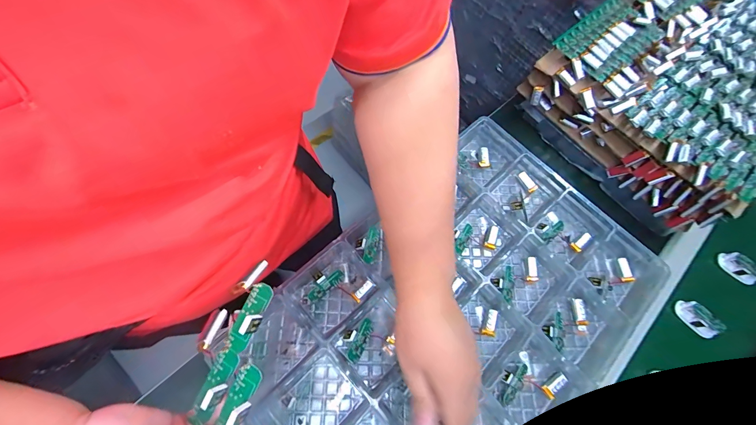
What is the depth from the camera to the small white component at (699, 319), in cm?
48.0
